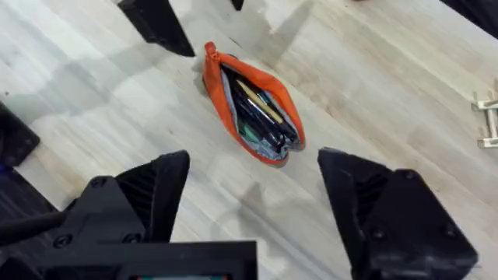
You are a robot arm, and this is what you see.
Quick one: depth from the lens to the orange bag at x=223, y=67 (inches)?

18.0 in.

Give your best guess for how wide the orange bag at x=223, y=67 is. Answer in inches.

4.8 in.

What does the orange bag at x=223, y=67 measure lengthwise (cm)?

21.7 cm.

